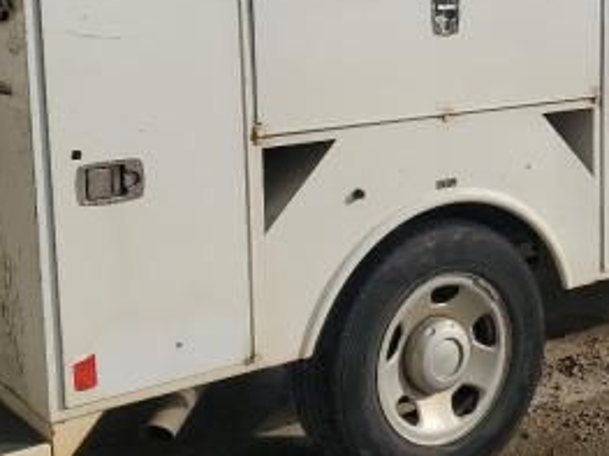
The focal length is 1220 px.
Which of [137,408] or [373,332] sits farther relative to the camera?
[137,408]

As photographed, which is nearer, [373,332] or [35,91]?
[35,91]

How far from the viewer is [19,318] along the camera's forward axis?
3472 millimetres

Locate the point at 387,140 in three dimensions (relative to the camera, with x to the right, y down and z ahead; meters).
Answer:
(0.26, -0.27, 3.79)

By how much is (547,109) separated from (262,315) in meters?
1.27

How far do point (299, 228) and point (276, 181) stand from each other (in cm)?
15

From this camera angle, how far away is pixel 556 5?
4.10m

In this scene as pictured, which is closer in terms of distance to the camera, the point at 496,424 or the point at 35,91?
the point at 35,91

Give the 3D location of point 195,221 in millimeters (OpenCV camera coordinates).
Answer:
(-301, -22, 3485)

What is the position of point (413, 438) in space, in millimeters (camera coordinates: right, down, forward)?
(361, 690, 4059)

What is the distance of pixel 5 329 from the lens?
3.58 metres

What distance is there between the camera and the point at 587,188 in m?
4.31

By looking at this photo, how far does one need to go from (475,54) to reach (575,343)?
6.95 ft

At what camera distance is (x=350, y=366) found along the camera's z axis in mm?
3797

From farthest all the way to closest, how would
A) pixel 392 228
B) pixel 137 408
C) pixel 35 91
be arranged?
pixel 137 408
pixel 392 228
pixel 35 91

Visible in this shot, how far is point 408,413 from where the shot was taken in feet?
13.5

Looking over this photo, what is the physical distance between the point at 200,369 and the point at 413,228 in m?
0.84

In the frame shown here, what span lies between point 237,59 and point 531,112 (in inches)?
46.1

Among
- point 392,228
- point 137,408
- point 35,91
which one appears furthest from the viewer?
point 137,408

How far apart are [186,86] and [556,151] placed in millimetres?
1470

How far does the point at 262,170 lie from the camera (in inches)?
142

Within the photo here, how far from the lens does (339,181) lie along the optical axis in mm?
3723

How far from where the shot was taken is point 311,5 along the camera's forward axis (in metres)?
3.56
